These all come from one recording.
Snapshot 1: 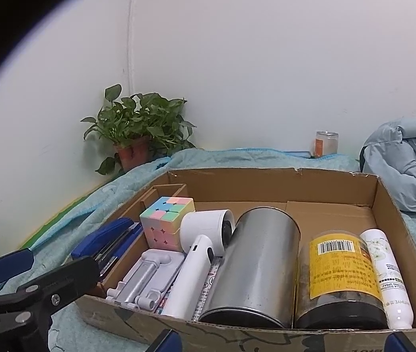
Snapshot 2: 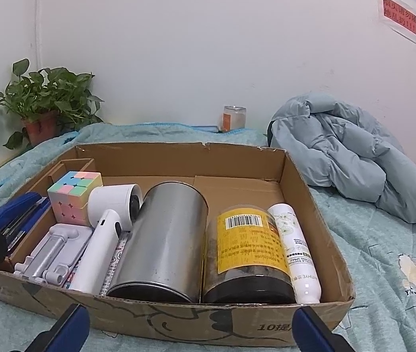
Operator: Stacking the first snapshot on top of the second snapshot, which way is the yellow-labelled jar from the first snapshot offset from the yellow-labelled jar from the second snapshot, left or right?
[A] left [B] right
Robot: [B]
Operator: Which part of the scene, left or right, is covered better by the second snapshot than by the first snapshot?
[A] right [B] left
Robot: [A]
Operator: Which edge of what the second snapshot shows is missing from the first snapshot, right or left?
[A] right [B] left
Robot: [A]
